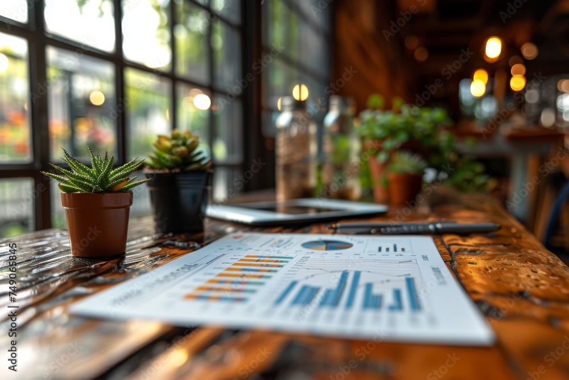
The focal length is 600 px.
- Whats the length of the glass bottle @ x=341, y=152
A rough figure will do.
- approx. 0.16 m
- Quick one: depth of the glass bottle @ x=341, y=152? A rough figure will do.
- approx. 0.92 m
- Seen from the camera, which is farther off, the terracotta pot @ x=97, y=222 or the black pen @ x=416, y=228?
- the black pen
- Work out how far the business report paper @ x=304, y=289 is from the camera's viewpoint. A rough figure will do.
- approx. 0.38 m
